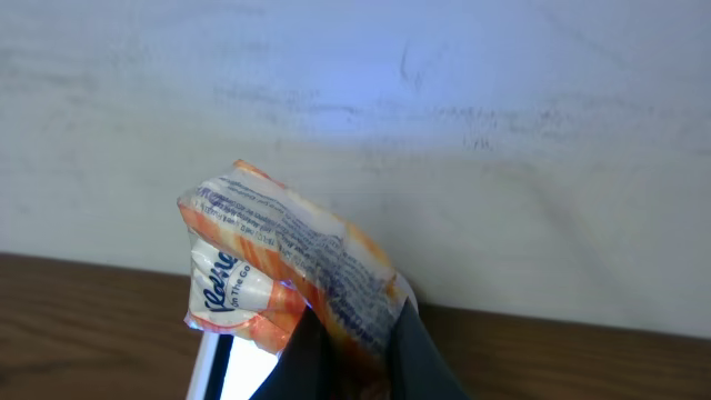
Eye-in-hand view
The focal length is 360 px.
depth of the surface at <593, 287> 22.7 centimeters.
Is the surface at <213, 377> at less than 7 centimeters from the camera? True or false? False.
I'm trying to tell which is farther from the camera, the surface at <403, 95> or the surface at <649, 259>. The surface at <649, 259>.
Less than 40 centimeters from the camera: is that where the surface at <632, 219> is? True or false? True.
Find the distance between the surface at <154, 226> and the camera. 23.1 centimeters.
